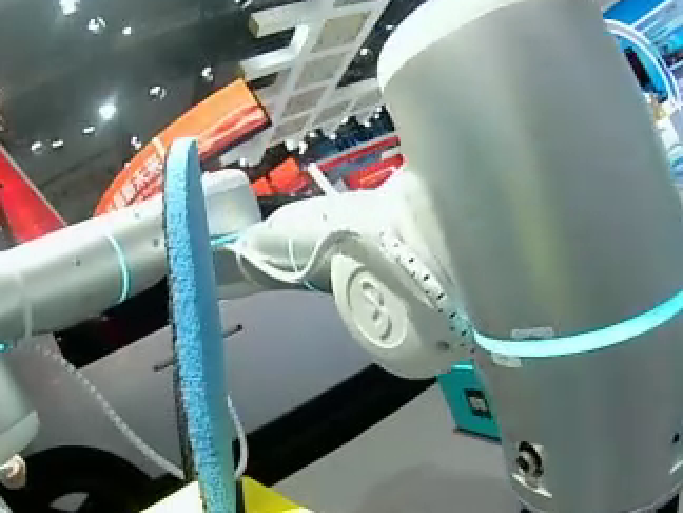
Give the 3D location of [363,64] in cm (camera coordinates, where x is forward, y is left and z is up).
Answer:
(818.7, -59.9, 370.8)

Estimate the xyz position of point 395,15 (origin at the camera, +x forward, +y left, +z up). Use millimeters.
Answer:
(7365, -1222, 4368)

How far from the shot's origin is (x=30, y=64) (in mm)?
4532

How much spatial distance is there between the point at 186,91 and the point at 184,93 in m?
0.057

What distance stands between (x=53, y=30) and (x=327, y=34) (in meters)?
4.412

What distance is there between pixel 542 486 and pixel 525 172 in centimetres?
11.0

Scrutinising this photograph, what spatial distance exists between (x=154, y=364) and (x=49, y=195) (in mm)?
5483

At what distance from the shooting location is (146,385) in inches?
91.65

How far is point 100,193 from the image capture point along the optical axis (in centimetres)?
655.0

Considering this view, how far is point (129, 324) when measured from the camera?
95.74 inches

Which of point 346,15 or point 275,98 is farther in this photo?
point 275,98

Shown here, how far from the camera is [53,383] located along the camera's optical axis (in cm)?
214.1

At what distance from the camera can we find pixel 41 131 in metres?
5.506

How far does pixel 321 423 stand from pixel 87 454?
58.41 inches

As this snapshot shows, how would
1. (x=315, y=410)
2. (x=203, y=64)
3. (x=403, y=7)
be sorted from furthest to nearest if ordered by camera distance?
(x=403, y=7) → (x=203, y=64) → (x=315, y=410)

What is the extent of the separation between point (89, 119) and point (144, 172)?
1.250 m

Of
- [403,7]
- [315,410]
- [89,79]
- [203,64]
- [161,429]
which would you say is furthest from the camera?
[403,7]

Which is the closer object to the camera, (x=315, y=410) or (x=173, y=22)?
(x=315, y=410)

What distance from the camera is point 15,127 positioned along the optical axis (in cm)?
512.9

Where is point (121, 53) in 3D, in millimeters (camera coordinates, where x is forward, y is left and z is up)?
(5377, 2896, 3017)

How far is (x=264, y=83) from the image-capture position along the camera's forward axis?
24.256 feet

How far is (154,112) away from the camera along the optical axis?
6.649 m
